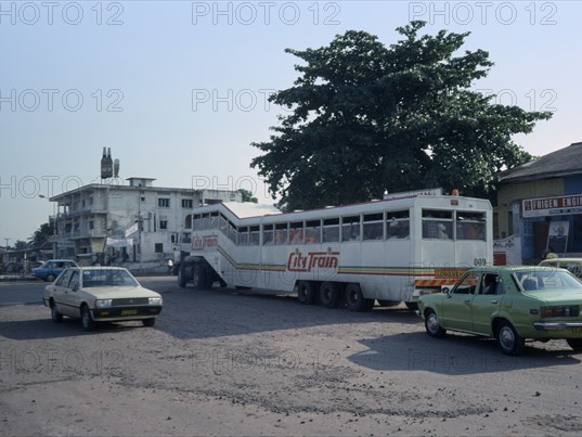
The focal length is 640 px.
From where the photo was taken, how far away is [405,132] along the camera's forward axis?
97.0 feet

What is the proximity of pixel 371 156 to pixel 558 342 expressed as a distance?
19405 millimetres

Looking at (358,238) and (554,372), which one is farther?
(358,238)

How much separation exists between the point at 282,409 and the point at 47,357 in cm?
586

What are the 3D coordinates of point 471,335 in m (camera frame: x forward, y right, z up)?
(13.81, 3.94, -2.55)

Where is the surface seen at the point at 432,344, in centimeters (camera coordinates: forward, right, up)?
(1273, 285, -252)

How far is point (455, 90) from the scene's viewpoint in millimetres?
31723

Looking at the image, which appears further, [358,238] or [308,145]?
[308,145]

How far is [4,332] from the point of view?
51.0ft

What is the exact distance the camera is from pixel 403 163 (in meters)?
28.4

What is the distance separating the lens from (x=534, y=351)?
459 inches

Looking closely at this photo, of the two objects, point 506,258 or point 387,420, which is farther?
point 506,258

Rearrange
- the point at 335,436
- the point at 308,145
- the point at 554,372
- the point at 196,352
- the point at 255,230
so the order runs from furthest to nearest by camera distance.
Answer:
the point at 308,145 → the point at 255,230 → the point at 196,352 → the point at 554,372 → the point at 335,436

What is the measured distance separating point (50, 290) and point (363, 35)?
69.8 feet

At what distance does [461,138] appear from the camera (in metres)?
30.0

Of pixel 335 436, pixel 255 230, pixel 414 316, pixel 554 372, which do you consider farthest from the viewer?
pixel 255 230

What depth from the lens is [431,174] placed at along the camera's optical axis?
28.2m

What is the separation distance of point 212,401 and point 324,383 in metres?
1.81

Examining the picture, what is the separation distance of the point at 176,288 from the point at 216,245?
3.92 meters

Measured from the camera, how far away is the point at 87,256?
67.4 metres

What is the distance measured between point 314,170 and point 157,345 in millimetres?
17795

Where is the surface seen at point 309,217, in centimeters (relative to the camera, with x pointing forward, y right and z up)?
(2245, 65, 4)

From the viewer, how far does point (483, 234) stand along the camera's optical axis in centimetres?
1898
